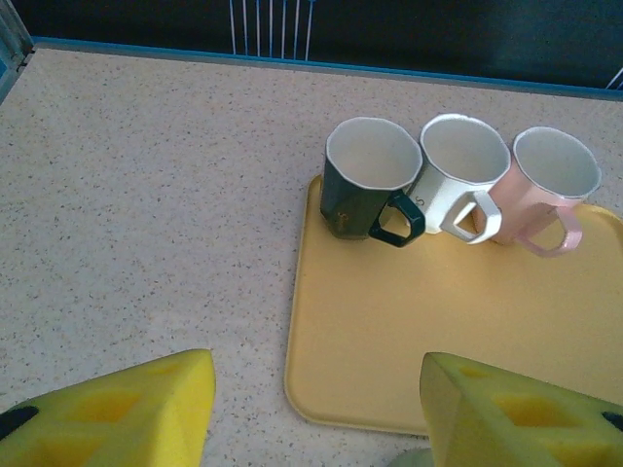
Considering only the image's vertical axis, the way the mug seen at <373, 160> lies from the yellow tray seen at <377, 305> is up.
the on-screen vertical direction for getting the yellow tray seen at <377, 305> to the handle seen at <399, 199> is up
